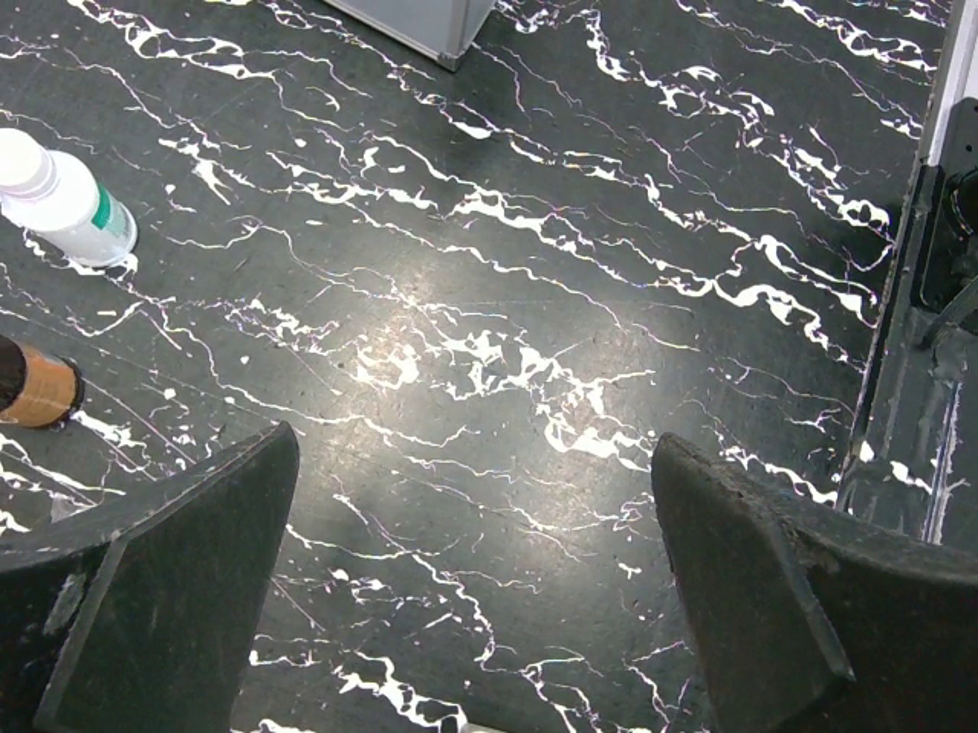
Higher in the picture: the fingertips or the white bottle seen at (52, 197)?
The white bottle seen at (52, 197) is higher in the picture.
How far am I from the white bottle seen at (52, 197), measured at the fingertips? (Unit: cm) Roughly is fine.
It's 29 centimeters.
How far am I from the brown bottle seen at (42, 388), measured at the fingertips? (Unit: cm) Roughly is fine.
It's 29 centimeters.
